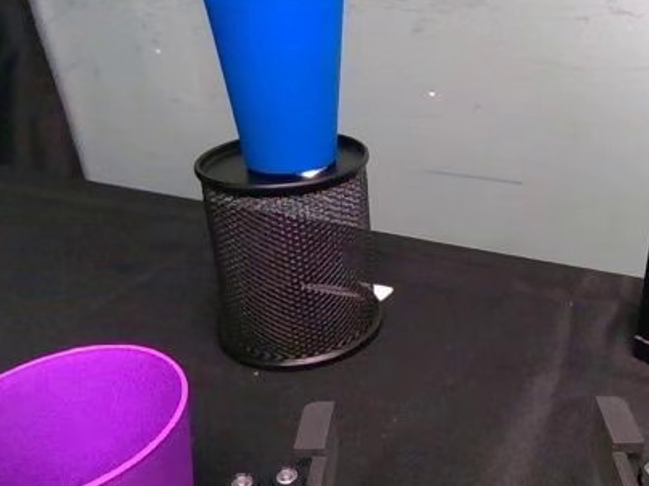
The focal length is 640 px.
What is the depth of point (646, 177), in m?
0.632
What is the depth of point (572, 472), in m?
0.250
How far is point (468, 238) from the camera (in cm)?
75.2
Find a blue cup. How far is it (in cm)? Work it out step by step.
Location: (275, 32)
Edges: (225, 79), (338, 79)
Apparent size = 338 - 225 = 113 px
Real size ≈ 5.0 cm
Depth = focal length * real size / apparent size = 640 * 5.0 / 113 = 28.3 cm
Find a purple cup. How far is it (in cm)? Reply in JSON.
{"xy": [53, 473], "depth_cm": 19.2}
